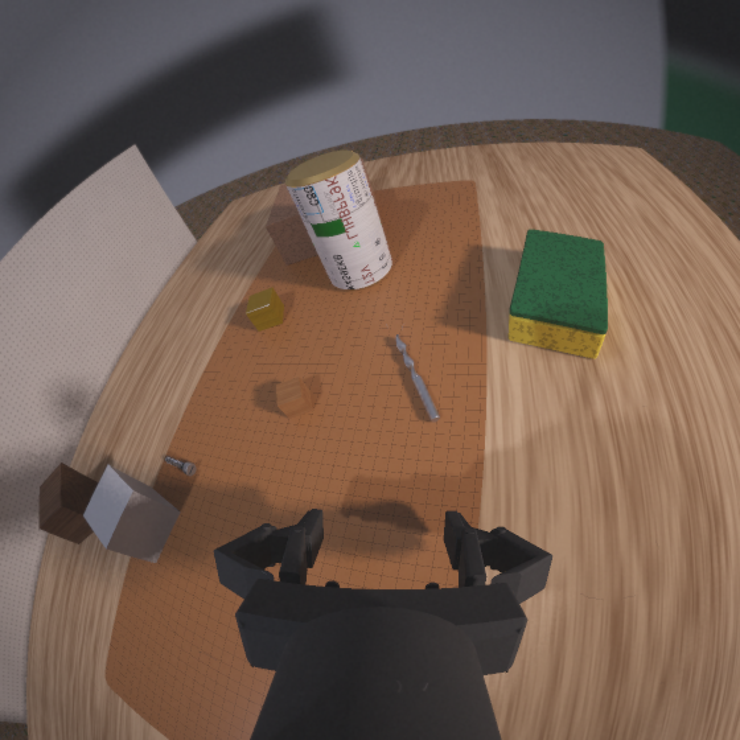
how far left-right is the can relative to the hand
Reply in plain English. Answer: Measured sideways from the fingers, the position of the can is 35 mm to the left.
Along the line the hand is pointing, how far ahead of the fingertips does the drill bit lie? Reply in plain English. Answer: Along the gripper's pointing direction, the drill bit lies ahead of the fingertips by 70 mm.
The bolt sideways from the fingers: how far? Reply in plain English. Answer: Measured left/right from the fingertips, the bolt sits 169 mm to the left.
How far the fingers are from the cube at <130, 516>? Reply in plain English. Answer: The straight-line distance between the gripper tips and the cube at <130, 516> is 182 mm.
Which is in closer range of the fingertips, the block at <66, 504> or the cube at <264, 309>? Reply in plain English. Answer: Given the block at <66, 504> and the cube at <264, 309>, the closer one to the gripper is the cube.
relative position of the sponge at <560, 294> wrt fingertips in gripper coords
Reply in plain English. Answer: From the current fingertip position, the sponge at <560, 294> is reached by moving 125 mm to the right, 135 mm up and 52 mm forward.
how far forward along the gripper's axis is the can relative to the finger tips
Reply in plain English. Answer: The forward distance from the fingertips along the tool axis to the can is 91 mm.
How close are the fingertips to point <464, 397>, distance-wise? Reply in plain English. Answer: Point <464, 397> sits 104 mm from the gripper's fingertips.
